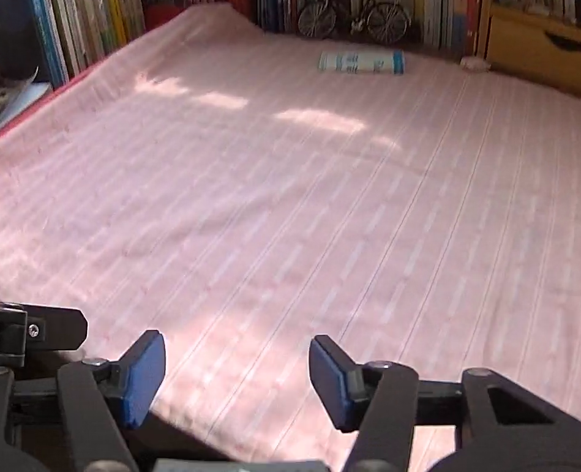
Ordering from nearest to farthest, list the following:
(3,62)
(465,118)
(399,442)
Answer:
(399,442)
(465,118)
(3,62)

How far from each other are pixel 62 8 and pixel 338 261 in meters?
0.564

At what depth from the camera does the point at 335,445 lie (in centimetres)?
26.2

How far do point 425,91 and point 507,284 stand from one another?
302mm

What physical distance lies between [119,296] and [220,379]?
0.381ft

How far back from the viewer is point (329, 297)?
0.340m

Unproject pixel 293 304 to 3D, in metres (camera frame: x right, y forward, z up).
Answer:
(0.003, 0.338, -0.051)

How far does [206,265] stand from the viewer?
14.47 inches

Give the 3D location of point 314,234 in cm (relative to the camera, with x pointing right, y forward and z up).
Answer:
(2.0, 38.3, 0.2)

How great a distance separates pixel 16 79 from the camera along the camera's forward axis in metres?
0.578

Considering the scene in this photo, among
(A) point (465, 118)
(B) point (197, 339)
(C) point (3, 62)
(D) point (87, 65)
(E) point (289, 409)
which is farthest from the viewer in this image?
(D) point (87, 65)

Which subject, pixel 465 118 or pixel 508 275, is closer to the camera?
pixel 508 275

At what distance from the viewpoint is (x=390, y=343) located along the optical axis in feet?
1.018

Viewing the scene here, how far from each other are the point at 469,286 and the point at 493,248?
4.9 centimetres

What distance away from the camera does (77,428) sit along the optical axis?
6.4 cm

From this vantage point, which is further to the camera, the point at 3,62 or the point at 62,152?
the point at 3,62

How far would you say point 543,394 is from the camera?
268 mm

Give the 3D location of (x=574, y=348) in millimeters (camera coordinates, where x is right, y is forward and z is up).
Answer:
(217, 289, -84)

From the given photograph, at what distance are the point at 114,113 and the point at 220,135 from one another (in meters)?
0.171

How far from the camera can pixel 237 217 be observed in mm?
402

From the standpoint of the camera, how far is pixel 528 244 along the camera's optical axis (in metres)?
0.360

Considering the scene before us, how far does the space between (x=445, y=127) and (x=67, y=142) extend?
45.5 centimetres

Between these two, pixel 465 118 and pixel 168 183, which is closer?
pixel 168 183
